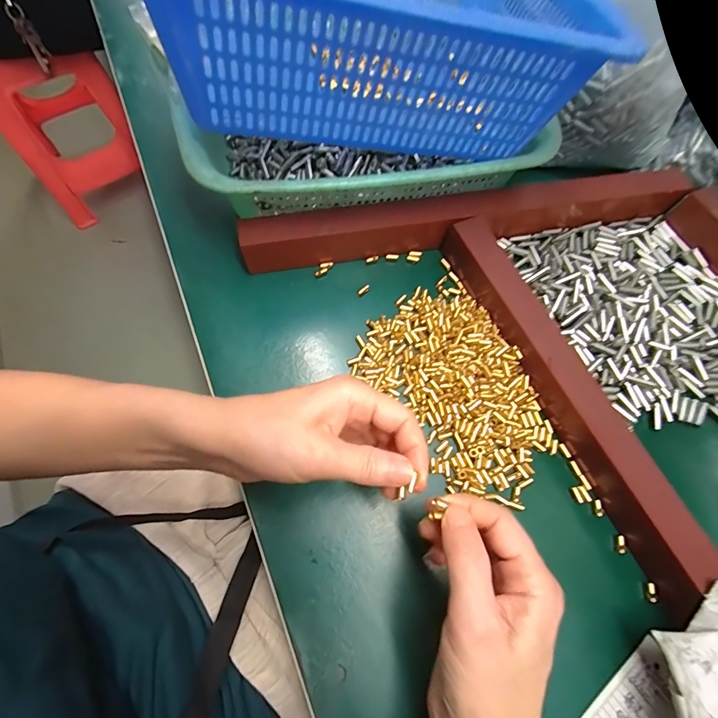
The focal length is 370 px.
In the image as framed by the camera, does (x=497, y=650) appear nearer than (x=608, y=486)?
Yes

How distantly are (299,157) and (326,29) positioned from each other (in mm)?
114

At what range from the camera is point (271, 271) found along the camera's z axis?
0.32 meters

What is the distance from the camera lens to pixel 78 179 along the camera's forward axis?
1.18 metres

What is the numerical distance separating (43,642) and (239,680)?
21.5cm

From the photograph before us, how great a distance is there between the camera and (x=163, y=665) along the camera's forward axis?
0.944ft

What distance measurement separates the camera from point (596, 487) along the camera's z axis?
25.8 centimetres

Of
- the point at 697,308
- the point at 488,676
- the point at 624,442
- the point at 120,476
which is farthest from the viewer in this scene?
the point at 120,476

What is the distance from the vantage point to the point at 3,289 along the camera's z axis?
1.32 m

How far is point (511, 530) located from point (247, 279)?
0.26 m

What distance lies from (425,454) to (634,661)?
18.5 centimetres

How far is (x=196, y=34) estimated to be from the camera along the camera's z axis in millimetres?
197

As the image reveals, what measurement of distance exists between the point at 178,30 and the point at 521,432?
1.049 feet

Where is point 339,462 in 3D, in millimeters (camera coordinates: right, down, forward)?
(-10, 51, 182)

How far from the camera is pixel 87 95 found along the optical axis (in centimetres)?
124.8

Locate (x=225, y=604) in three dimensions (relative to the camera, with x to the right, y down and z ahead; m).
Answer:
(-0.129, 0.236, 0.358)

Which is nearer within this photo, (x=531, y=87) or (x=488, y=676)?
(x=488, y=676)

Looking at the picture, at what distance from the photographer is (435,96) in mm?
240

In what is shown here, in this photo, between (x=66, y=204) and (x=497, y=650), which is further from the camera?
(x=66, y=204)

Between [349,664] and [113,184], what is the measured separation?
1492mm

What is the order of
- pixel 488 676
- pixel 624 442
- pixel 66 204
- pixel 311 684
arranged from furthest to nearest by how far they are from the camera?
1. pixel 66 204
2. pixel 624 442
3. pixel 311 684
4. pixel 488 676

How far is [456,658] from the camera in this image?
15.4 cm

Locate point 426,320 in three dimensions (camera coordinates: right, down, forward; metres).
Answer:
(0.054, -0.031, 0.301)
